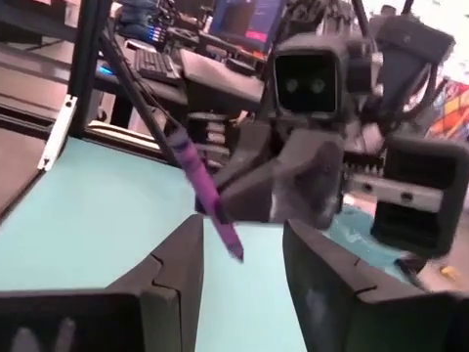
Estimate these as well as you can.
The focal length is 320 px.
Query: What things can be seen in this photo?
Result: A black robot arm, a slim object with a purple end, dark gripper fingers, a pale blue-green surface, a keyboard and part of a screen are in view.
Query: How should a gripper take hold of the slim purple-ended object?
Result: It should close gently around the slim shaft and avoid knocking the black robot arm beside it.
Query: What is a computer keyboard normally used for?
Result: It is normally used for typing text and commands into a computer.
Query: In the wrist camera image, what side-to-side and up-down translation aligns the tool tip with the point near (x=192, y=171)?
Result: 0.8 inches to the left and 0.4 inches up to line up with the point near (x=192, y=171).
